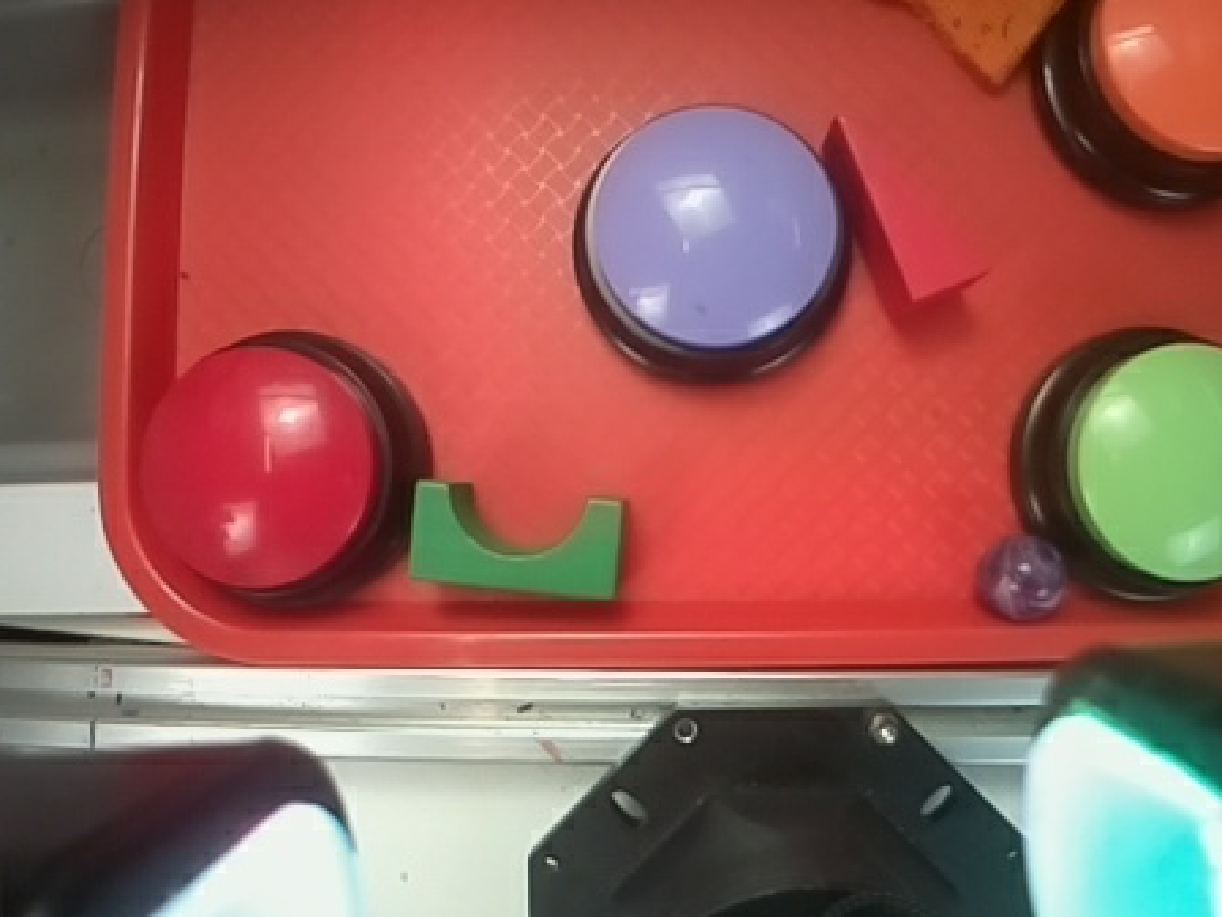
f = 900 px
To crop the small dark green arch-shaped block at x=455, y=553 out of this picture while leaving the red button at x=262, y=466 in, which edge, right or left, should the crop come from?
Right
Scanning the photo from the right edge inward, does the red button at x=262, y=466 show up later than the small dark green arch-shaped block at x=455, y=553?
Yes
